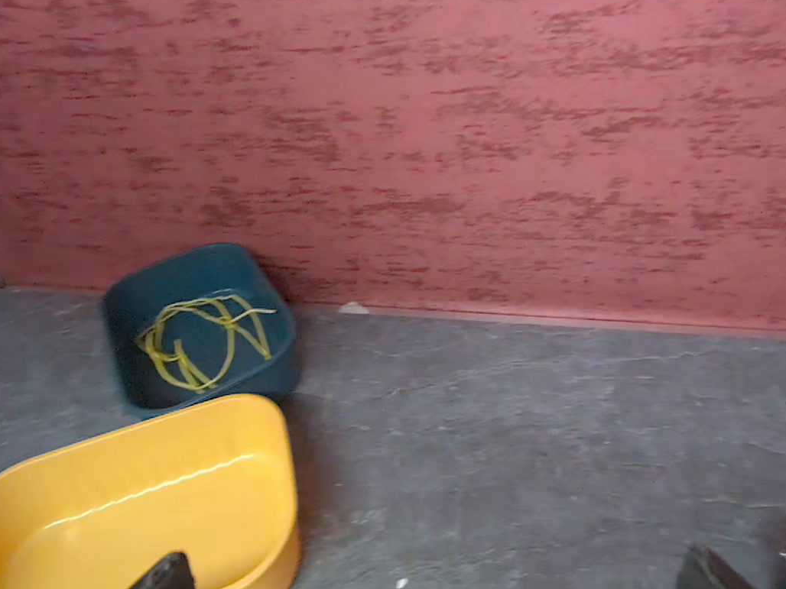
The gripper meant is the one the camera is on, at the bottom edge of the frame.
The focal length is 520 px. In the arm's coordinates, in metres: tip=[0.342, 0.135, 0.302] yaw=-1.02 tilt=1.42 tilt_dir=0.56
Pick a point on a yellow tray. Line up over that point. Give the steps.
Yellow tray: pixel (184, 482)
Where the gripper would land: below the image
Gap right in the image ~ -0.238 m
Gap up in the image ~ 0.234 m
Image right, in the arm's axes = (cos(yaw), sin(yaw)) = (cos(-1.02), sin(-1.02)) = (0.523, -0.852)
Image up, in the arm's axes = (-sin(yaw), cos(yaw)) = (0.852, 0.523)
Move = gap right * image right + gap up * image up = -0.238 * (0.523, -0.852) + 0.234 * (0.852, 0.523) = (0.075, 0.325) m
New position = tip + move = (0.342, 0.135) + (0.075, 0.325) = (0.417, 0.460) m
Distance to move = sqrt(0.075**2 + 0.325**2) = 0.334 m
Lined up to begin with (within 0.02 m)? 0.334 >= 0.02, so no
